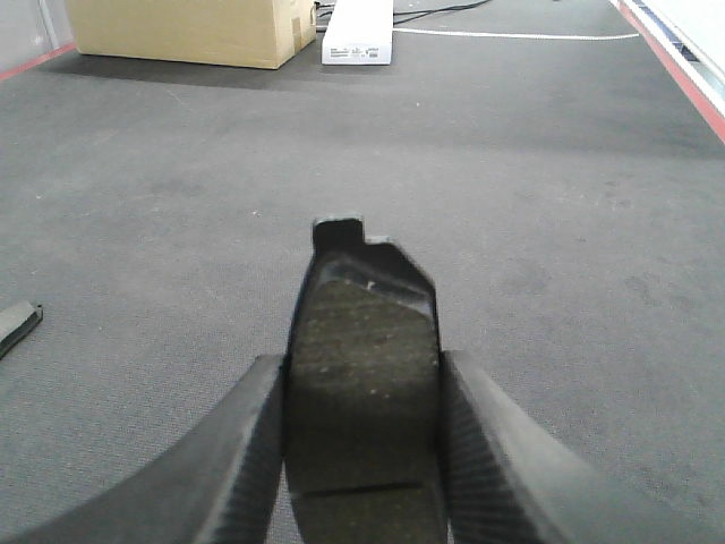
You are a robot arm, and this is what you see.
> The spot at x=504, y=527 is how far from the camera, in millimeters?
75 mm.
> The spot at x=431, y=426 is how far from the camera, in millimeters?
114 mm.
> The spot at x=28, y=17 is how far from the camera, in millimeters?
1218 mm.
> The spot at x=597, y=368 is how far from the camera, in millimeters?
459 mm.
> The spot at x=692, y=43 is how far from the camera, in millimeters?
1140 mm.
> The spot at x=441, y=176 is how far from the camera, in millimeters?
743 mm.
